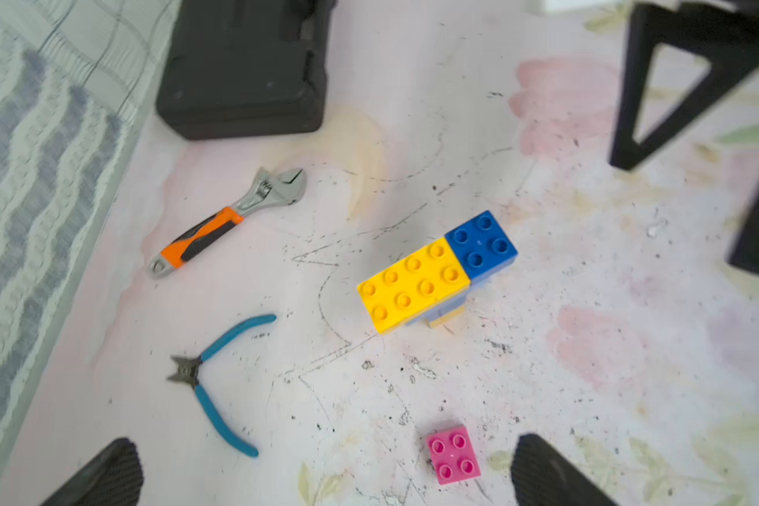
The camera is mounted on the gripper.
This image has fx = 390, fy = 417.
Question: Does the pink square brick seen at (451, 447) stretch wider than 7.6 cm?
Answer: no

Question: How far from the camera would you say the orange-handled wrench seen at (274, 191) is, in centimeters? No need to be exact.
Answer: 42 cm

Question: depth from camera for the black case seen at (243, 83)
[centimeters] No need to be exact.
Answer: 41 cm

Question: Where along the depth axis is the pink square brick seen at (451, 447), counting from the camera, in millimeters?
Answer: 296 mm

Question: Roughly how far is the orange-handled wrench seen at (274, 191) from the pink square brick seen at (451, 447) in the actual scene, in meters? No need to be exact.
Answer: 0.28 m

